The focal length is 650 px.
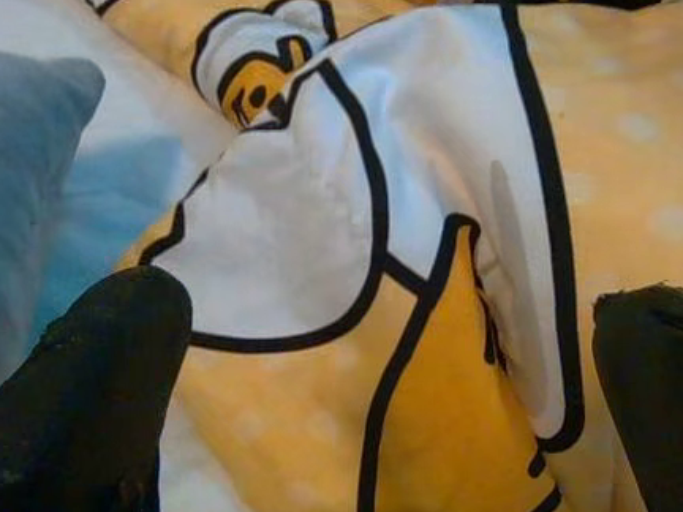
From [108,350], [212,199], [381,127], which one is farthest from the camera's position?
[212,199]

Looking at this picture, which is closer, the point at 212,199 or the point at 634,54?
the point at 634,54

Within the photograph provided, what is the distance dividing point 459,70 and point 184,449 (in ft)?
0.58

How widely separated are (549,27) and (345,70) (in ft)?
0.23

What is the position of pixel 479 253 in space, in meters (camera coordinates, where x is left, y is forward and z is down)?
(-0.043, 0.203, 0.000)

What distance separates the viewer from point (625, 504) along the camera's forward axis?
21.5cm

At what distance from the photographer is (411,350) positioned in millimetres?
210

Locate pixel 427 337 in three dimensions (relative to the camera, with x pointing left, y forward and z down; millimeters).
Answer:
(-27, 208, 26)

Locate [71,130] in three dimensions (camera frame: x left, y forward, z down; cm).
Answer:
(10.8, 25.7, -5.0)

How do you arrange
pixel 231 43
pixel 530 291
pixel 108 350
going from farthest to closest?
pixel 231 43 > pixel 530 291 > pixel 108 350

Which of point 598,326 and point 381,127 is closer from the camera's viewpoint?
point 598,326

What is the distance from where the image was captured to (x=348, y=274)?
0.715 ft

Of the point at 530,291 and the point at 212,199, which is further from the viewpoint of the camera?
the point at 212,199

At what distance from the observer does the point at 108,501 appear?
73mm

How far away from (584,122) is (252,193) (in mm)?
116

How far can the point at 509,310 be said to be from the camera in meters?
0.20

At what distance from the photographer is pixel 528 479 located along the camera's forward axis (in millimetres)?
211

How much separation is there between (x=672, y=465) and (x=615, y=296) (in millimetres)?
27

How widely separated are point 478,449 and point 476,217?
0.07 m

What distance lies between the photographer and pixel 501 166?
0.20 m

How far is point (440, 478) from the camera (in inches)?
8.45

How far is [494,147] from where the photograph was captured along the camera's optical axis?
0.20 meters

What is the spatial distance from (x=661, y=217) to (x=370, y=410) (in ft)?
0.35
